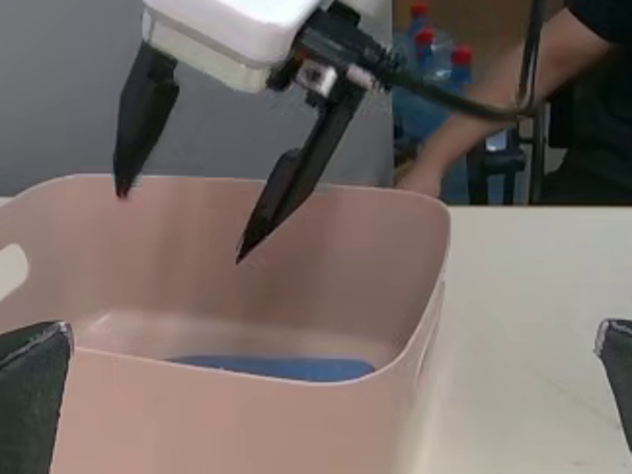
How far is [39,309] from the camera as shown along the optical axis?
0.42 meters

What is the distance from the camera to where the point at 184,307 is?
0.44 m

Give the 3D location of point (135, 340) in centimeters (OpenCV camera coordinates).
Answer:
(-10.5, 5.9, 43.8)

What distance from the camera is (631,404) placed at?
0.307 ft

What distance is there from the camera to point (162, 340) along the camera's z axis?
43.6 cm

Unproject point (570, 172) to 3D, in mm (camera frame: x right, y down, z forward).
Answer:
(318, -80, 1006)

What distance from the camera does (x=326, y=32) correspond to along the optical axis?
0.23m

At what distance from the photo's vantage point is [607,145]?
976 millimetres

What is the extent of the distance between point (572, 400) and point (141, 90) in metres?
0.25

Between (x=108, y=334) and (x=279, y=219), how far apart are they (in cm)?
17.5

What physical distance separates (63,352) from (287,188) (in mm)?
214

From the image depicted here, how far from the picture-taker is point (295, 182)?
30.1 centimetres

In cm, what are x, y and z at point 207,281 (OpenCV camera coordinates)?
(-6.2, 2.5, 43.1)

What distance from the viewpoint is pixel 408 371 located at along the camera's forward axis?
275mm

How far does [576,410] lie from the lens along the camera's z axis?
375mm
